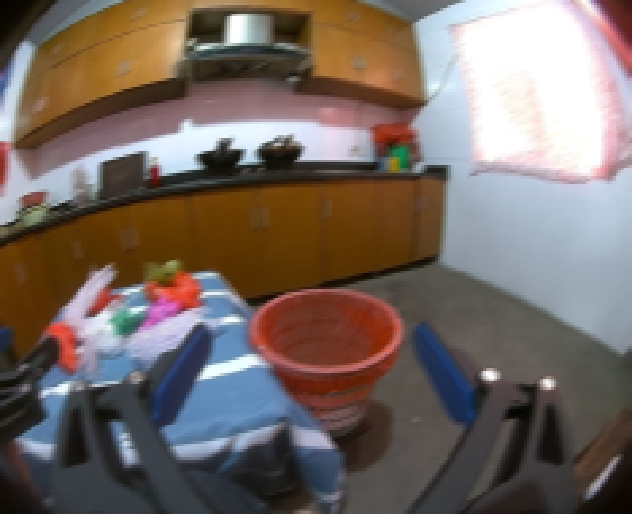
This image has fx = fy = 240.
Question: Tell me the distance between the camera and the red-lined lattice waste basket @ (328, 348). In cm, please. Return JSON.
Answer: {"answer_cm": 57.4}

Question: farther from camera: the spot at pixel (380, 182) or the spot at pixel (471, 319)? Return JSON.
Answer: {"answer": "spot at pixel (380, 182)"}

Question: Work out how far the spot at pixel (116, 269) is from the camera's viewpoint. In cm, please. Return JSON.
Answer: {"answer_cm": 103.3}

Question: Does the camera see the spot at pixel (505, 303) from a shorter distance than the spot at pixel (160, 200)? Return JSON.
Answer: {"answer": false}

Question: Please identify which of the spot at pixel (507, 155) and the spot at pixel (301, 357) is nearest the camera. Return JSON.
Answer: {"answer": "spot at pixel (301, 357)"}

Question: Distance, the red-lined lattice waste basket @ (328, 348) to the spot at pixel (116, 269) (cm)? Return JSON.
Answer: {"answer_cm": 125.1}

